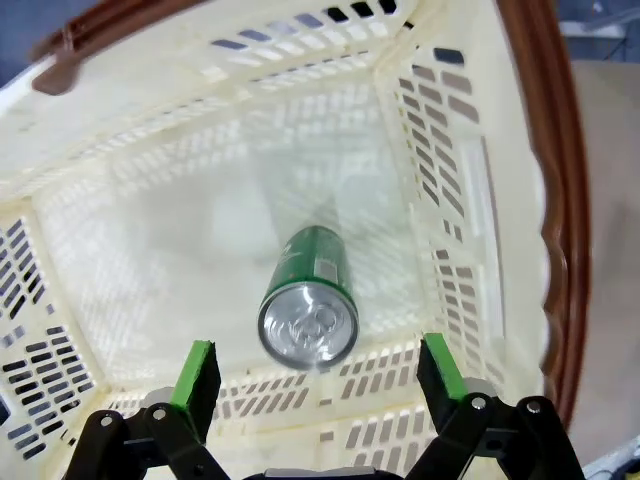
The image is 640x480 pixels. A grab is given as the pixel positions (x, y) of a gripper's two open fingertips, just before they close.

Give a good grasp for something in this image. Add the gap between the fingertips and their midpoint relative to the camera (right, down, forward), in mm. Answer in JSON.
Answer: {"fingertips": [[245, 298], [372, 306]], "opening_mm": 74, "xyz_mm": [-5, 33, 207]}

